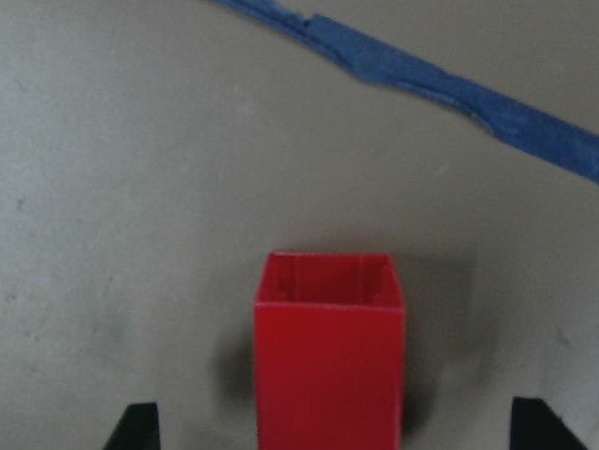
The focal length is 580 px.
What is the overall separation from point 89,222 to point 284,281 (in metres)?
0.053

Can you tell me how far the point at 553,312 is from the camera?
149mm

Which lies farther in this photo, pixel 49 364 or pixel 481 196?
pixel 49 364

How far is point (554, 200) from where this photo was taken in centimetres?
14.0

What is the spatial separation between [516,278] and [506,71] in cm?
5.1

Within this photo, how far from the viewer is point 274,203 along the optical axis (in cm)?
14.5

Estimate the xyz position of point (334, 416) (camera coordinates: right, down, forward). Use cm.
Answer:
(0.7, 4.1, 12.5)

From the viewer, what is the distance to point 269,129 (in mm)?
139

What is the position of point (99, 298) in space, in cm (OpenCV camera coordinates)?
(-5.4, 2.0, 15.5)

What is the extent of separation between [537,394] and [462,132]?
7.3cm

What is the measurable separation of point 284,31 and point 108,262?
0.244 ft

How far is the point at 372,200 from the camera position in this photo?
0.469 feet

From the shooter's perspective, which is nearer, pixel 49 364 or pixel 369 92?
pixel 369 92

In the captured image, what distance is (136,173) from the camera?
14.4 cm

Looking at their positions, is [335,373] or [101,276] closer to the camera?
[335,373]

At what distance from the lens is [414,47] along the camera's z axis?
13.2 centimetres

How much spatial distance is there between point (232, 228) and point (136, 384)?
0.054 meters

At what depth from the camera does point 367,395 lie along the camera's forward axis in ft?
0.404

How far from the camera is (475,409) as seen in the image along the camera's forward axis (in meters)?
0.158

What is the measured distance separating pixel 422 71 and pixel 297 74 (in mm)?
29

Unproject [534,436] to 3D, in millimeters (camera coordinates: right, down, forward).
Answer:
(53, 48, 133)
